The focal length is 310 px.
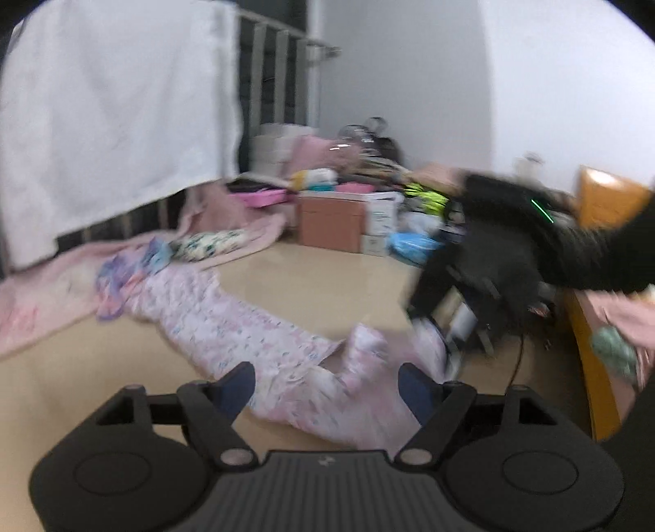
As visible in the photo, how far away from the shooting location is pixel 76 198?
53.6 cm

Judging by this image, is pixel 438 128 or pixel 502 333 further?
pixel 438 128

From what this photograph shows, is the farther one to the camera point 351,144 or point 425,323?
point 351,144

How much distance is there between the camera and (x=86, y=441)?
0.171 feet

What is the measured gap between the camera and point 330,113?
1270 millimetres

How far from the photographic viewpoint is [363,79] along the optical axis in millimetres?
1154

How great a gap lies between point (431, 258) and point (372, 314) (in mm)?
170

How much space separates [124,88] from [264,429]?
34.54 inches

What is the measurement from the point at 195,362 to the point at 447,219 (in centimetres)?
81.2

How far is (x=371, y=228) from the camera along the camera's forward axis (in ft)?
2.315

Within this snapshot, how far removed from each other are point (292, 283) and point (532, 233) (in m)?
0.418

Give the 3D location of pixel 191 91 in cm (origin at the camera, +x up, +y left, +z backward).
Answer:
(60.0, 39.7, -67.8)

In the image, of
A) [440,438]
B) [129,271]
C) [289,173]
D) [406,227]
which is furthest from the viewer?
[289,173]

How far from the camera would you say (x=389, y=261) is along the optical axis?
26.84 inches

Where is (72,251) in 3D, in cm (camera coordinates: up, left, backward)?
(11.0, 63.2, -55.2)

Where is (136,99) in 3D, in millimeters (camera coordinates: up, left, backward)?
(535, 519, -573)

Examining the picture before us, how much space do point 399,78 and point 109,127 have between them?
1165 millimetres

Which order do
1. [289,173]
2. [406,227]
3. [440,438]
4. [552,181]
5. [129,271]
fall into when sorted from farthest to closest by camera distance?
[552,181] > [289,173] > [406,227] > [129,271] > [440,438]

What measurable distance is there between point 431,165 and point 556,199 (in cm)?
76.2

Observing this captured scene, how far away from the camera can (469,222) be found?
0.262 meters

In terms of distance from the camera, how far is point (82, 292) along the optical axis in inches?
17.25

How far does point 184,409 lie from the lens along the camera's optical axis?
0.080 metres

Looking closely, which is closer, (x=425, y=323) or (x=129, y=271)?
(x=425, y=323)
